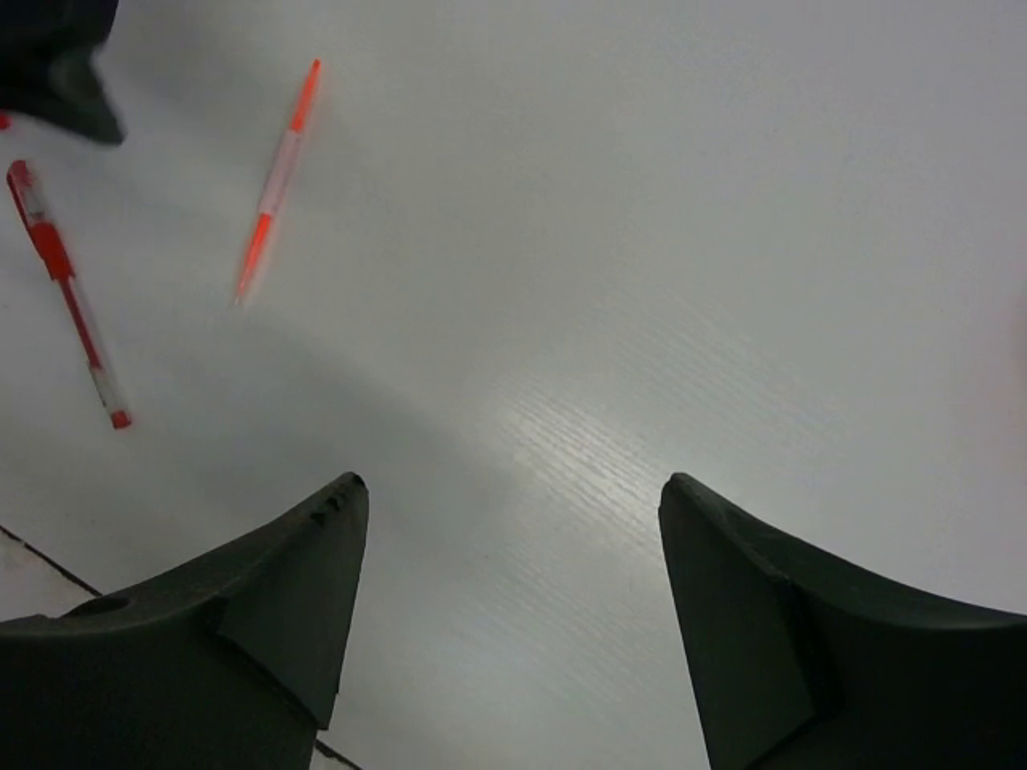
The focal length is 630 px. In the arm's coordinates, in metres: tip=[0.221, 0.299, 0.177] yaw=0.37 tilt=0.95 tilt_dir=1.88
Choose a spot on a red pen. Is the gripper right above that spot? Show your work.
Red pen: pixel (23, 183)
Where the gripper would land: (489, 471)
Error right in the image ≈ -0.241 m
Error up in the image ≈ 0.151 m
Image right, in the arm's axes = (cos(yaw), sin(yaw)) = (cos(0.37), sin(0.37)) = (0.932, 0.362)
Image up, in the arm's axes = (-sin(yaw), cos(yaw)) = (-0.362, 0.932)
Move = error right · image right + error up · image up = -0.241 · (0.932, 0.362) + 0.151 · (-0.362, 0.932) = (-0.279, 0.053) m
New position = tip + move = (0.221, 0.299) + (-0.279, 0.053) = (-0.058, 0.352) m
Length of the move = √((-0.279)² + 0.053²) = 0.284 m
Lined up (within 0.02 m)? 0.284 ≥ 0.02, so no
